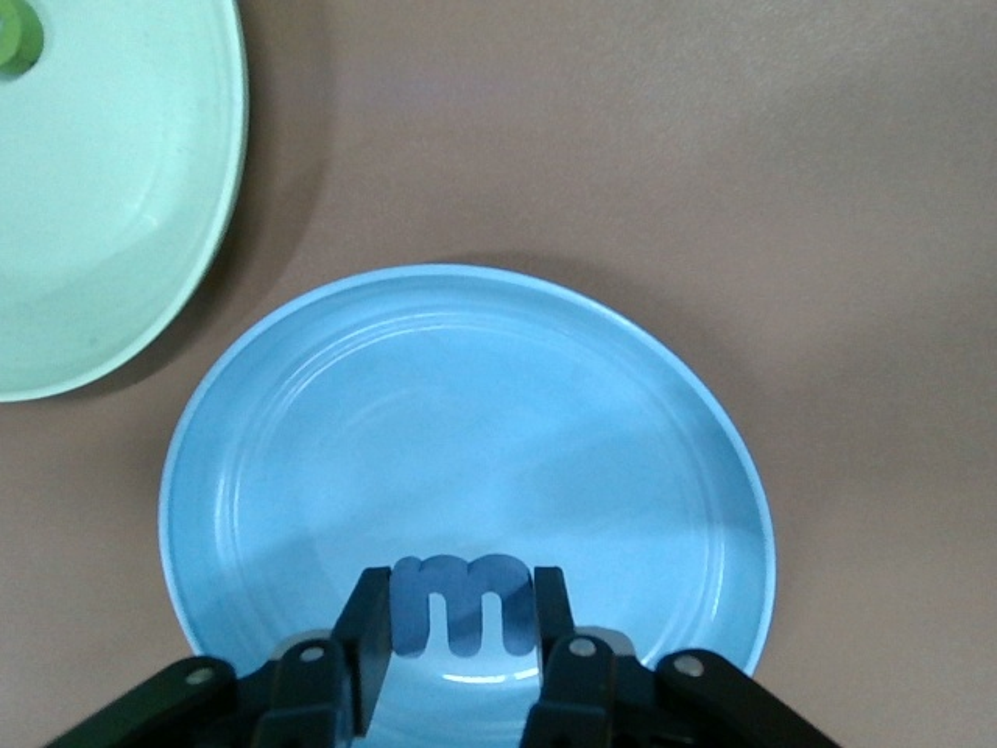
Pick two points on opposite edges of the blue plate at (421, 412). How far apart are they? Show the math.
Actual size ≈ 18.2 cm
Edge pixels: (165, 469), (752, 467)
Size in the image = √((752 - 165)² + (469 - 467)²) = 587 px
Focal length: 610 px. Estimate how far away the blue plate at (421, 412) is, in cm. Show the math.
Depth = focal length × actual size / size in the image = 610 × 18.2 / 587 = 18.9 cm
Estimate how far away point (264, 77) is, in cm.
18.8
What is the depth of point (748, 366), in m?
0.193
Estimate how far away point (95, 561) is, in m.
0.241
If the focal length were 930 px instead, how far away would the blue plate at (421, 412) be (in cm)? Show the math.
Depth = focal length × actual size / size in the image = 930 × 18.2 / 587 = 28.8 cm
